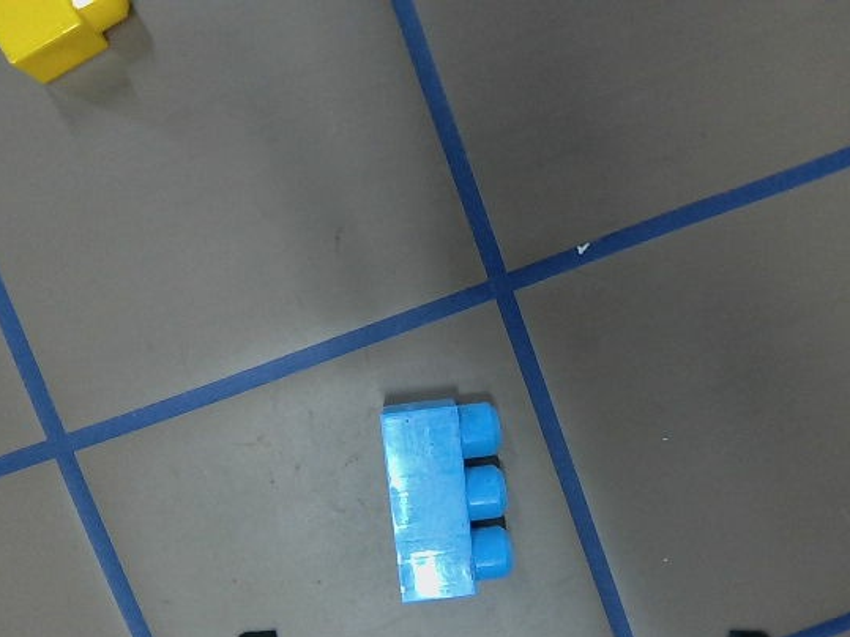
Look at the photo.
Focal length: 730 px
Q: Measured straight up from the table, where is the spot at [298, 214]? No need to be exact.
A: 0.00m
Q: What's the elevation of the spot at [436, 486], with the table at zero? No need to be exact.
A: 0.03m
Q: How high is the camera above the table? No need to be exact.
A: 0.38m
